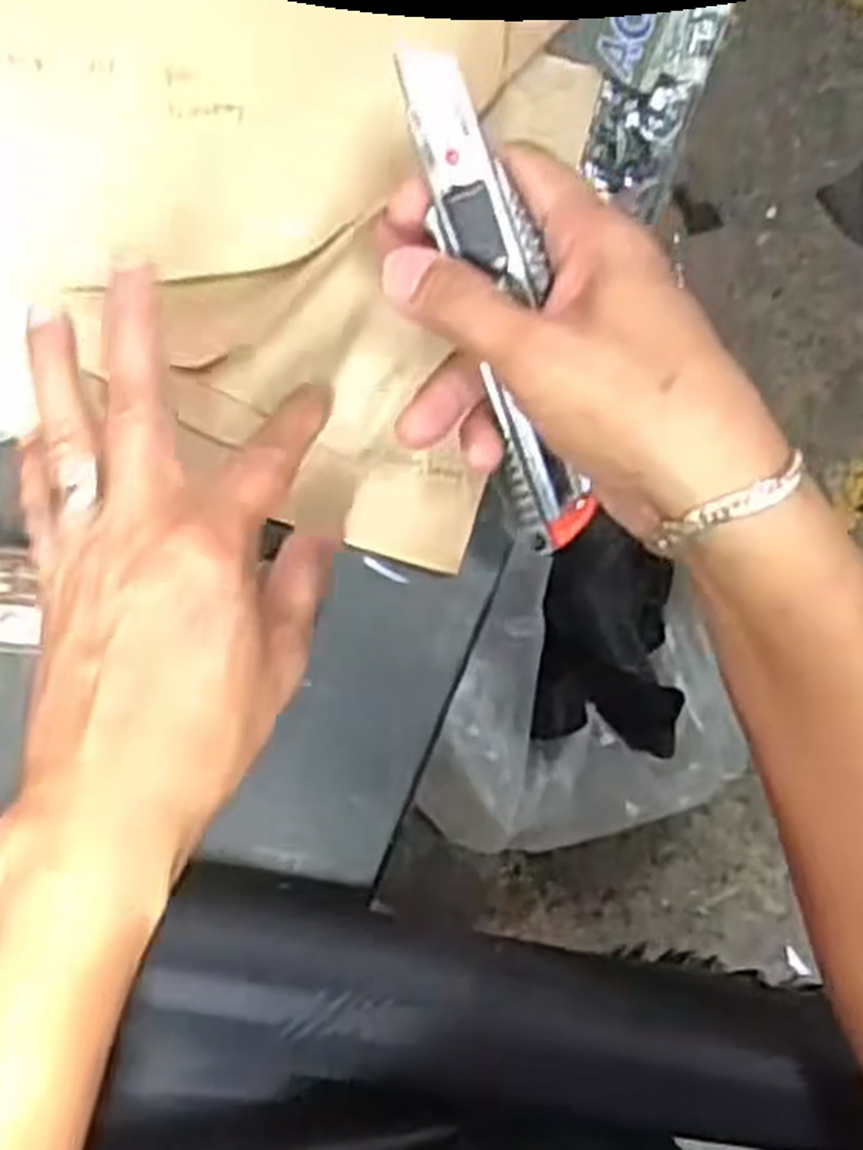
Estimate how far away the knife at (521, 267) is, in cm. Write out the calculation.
Edge pixels: (428, 51), (576, 537)
Real size across the view ≈ 16.5 cm
Size in the image = √((576 - 428)² + (537 - 51)²) = 508 px
Focal length ≈ 1130 px
Depth = focal length · real size / size in the image = 1130 · 16.5 / 508 = 36.7 cm
